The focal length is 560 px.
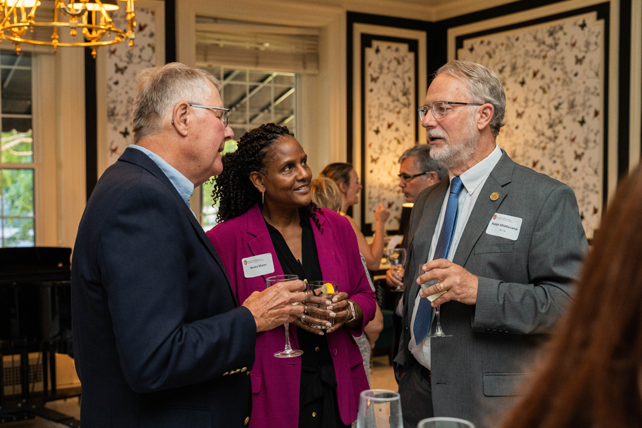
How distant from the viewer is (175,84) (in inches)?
55.6

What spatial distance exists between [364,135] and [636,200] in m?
5.87

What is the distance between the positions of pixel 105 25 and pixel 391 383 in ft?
11.5

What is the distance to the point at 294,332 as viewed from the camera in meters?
1.88

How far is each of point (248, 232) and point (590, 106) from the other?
436 centimetres

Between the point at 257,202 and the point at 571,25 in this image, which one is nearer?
the point at 257,202

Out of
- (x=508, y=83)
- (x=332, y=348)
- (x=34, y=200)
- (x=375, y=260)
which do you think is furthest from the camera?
(x=508, y=83)

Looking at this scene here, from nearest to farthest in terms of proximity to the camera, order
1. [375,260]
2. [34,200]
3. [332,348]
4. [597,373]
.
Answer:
[597,373] < [332,348] < [375,260] < [34,200]

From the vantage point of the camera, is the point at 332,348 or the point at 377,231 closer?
the point at 332,348

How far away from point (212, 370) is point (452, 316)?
30.1 inches

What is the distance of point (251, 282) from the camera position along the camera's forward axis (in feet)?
6.35

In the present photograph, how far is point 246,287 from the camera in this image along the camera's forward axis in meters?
1.94

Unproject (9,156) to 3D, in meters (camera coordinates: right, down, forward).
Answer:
(-2.72, -0.50, 4.92)

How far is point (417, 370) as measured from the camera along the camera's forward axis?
1.81 meters

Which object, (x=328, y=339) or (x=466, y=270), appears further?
(x=328, y=339)

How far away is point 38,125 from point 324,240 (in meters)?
3.94

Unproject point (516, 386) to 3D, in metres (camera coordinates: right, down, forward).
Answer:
(0.53, 0.47, 1.53)

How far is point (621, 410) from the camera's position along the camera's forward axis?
427 millimetres

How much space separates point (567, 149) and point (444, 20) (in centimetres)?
216

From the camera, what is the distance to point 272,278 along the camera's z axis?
5.24ft

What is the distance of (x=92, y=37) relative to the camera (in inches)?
128

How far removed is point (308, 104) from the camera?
6.23 meters

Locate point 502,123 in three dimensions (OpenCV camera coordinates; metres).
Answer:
(0.61, -0.30, 1.88)
